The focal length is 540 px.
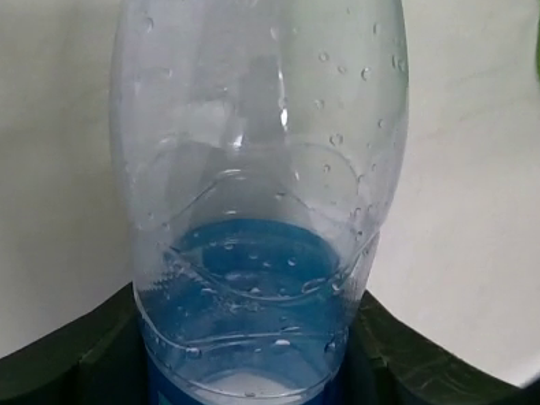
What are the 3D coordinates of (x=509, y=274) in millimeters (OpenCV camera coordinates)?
(110, 33, 245)

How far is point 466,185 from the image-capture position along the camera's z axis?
20.8 centimetres

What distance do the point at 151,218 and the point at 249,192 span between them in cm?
3.0

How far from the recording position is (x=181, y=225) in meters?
0.157

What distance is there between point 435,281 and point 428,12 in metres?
0.111

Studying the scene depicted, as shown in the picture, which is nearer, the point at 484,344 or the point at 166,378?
the point at 166,378

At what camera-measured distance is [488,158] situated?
0.206 meters

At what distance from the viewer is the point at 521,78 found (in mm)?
195

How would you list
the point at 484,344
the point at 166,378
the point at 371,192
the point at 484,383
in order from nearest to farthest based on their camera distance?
the point at 484,383
the point at 166,378
the point at 371,192
the point at 484,344

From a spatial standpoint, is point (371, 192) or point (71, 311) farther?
point (371, 192)

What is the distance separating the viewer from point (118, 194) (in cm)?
15.2

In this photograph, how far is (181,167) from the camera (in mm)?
155

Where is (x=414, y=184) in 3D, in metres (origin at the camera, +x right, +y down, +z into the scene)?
(0.053, -0.007, 0.196)

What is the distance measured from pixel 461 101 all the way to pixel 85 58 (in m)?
0.125

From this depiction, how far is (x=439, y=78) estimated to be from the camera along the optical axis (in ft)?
0.591

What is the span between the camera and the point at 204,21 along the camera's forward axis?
14.2 centimetres

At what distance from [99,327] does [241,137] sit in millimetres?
76

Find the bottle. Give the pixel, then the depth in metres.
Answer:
(259, 164), 0.163 metres
